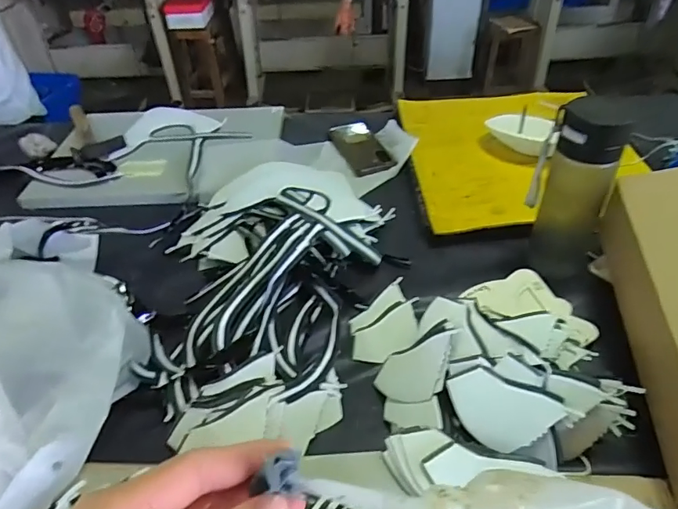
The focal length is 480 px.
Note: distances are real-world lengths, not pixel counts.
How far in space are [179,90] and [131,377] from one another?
89.83 inches

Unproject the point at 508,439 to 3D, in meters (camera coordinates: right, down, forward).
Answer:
(0.143, 0.156, 0.405)

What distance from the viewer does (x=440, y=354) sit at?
45.9 cm

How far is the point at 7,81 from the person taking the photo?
1.230m

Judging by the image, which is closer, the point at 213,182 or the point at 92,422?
the point at 92,422

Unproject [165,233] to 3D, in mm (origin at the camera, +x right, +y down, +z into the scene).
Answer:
(-255, -30, 706)

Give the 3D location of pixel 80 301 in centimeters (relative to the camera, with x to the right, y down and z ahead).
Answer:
(-25.1, 4.5, 46.6)

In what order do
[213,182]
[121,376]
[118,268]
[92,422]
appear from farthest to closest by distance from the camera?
[213,182] > [118,268] > [121,376] > [92,422]

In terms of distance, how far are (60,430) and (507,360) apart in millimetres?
375

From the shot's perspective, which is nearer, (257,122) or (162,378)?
(162,378)

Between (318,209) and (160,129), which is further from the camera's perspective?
(160,129)

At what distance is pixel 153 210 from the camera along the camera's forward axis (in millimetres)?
753

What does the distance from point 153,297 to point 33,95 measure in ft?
3.356

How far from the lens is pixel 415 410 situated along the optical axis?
1.487 ft

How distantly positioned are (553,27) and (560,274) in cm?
228.9

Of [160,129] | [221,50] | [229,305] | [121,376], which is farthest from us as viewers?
[221,50]

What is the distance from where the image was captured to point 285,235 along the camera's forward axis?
63.3 centimetres

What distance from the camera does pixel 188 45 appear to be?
2460mm

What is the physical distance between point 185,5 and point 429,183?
2220 millimetres

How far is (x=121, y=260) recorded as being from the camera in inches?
26.37

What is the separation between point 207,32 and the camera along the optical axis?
2.334m

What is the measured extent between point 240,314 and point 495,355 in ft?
0.909

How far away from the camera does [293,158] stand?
857 mm
